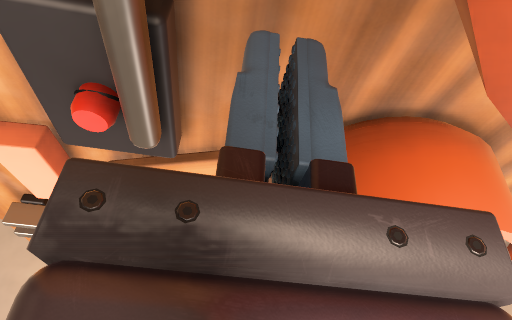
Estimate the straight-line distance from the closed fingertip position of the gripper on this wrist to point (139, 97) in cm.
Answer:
8.8

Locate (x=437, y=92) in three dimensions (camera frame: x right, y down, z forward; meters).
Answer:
(0.125, -0.046, 0.226)

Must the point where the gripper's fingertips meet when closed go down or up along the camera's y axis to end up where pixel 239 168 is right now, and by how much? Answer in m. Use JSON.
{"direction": "down", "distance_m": 0.035}

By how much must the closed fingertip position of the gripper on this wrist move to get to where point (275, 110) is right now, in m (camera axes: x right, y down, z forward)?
(-0.003, 0.019, -0.036)

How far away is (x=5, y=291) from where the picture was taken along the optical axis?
1.98 meters

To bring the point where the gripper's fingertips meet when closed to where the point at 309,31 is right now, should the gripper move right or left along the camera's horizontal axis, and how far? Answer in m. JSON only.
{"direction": "right", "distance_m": 0.023}

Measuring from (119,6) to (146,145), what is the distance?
3.91 inches

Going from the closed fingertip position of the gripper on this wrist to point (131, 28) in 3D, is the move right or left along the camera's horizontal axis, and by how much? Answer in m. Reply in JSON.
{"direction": "left", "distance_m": 0.063}

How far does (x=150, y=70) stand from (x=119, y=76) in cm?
1.6

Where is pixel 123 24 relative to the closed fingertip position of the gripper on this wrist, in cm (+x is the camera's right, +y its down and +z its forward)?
(-6.5, -2.6, 1.4)

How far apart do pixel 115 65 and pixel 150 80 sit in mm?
20

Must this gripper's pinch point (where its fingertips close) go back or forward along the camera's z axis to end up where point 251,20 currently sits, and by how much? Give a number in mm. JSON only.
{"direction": "forward", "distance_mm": 62}

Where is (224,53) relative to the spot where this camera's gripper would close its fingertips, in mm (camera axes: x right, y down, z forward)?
(-28, -35, 82)

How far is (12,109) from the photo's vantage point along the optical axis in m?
0.27

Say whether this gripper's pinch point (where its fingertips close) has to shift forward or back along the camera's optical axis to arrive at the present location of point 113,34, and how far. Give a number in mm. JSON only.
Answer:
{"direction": "forward", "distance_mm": 18}

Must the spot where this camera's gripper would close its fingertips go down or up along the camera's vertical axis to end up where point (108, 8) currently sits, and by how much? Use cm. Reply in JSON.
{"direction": "up", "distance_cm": 3.0}

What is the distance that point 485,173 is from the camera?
217 millimetres

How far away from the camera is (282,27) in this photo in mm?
191

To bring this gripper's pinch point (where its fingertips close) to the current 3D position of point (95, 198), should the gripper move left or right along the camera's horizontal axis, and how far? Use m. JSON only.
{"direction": "left", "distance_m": 0.038}

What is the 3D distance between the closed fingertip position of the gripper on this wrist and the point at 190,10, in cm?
9.1
